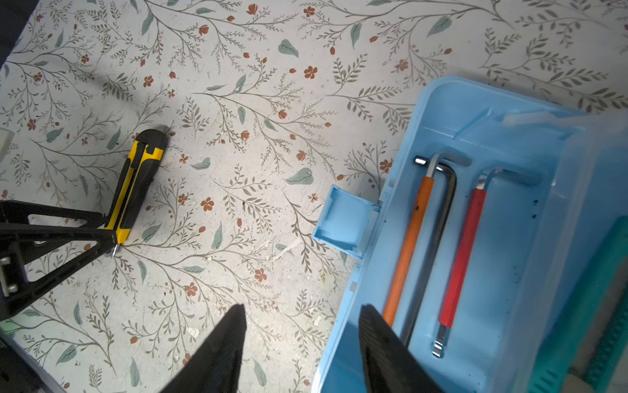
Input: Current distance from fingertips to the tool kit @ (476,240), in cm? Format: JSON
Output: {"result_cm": 21.1}
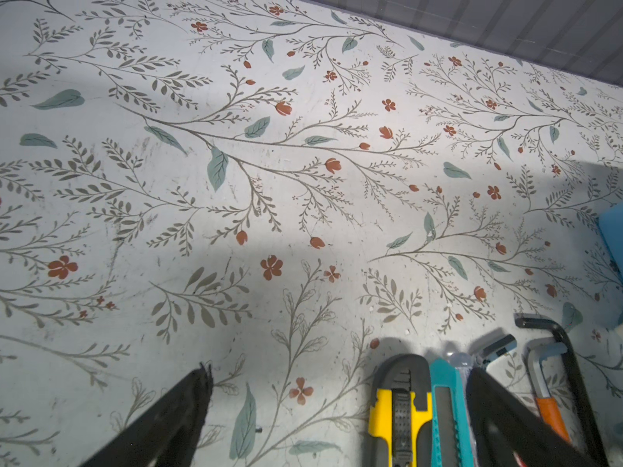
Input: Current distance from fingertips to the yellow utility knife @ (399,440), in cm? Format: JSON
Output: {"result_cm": 9.7}
